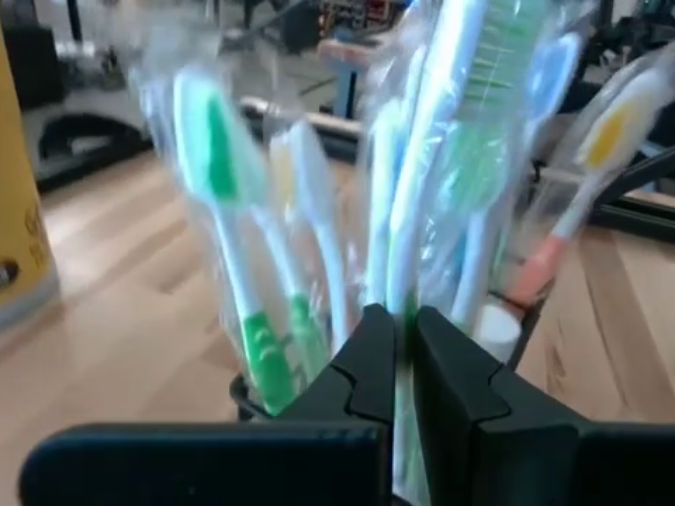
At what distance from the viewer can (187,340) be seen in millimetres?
296

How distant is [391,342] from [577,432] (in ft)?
0.162

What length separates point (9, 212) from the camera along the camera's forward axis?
0.269 meters

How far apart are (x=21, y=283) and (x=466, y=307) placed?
28.3 centimetres

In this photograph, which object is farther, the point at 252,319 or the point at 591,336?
the point at 591,336

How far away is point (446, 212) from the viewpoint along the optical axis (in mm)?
115

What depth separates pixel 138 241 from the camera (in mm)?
388

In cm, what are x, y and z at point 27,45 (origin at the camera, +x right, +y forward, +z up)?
(-196.9, 295.9, 131.9)

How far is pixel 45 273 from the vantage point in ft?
1.013

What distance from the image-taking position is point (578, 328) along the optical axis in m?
0.349

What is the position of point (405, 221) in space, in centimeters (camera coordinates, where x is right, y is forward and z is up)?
(1.7, 11.0, 0.8)

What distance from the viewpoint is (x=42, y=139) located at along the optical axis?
48.4 centimetres

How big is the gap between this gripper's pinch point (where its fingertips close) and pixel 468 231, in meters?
0.035

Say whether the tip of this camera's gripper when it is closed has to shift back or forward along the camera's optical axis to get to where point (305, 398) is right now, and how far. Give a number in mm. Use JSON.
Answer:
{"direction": "back", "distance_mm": 44}

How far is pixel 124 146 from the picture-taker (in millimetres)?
512

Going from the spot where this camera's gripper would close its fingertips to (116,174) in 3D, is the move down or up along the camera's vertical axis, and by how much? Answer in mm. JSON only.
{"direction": "up", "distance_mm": 102}

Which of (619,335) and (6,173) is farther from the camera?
(619,335)

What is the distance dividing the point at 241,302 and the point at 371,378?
0.225ft

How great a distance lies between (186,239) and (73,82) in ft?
12.816

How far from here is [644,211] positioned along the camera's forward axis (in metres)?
0.540

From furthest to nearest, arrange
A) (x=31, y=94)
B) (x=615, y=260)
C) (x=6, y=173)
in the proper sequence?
1. (x=31, y=94)
2. (x=615, y=260)
3. (x=6, y=173)

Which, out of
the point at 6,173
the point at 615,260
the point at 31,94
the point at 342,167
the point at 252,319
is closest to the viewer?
the point at 252,319

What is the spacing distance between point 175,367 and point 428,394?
0.760 feet

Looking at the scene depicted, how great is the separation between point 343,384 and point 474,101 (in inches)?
2.90

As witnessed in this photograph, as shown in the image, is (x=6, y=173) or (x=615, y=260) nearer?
(x=6, y=173)

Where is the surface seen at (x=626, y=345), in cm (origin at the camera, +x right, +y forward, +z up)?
(22.2, 33.8, -7.1)

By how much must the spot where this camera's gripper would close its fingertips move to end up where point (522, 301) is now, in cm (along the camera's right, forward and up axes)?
(6.5, 8.4, -0.1)
